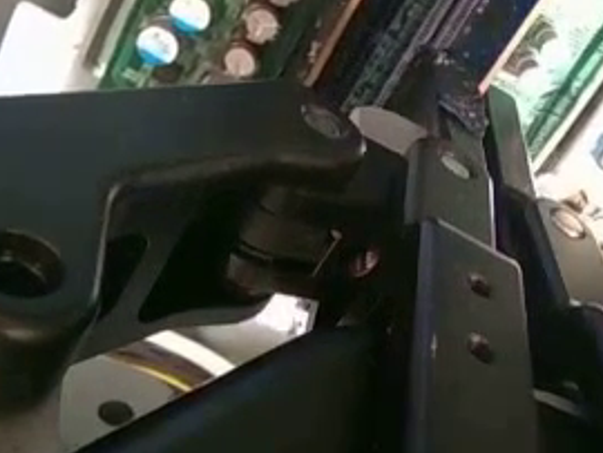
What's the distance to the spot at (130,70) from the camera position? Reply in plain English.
I'd estimate 0.192 m.
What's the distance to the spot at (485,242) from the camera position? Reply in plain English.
I'd estimate 0.107 m.
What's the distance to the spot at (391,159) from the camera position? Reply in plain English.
I'd estimate 0.120 m.
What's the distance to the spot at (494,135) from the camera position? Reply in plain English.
I'd estimate 0.142 m.
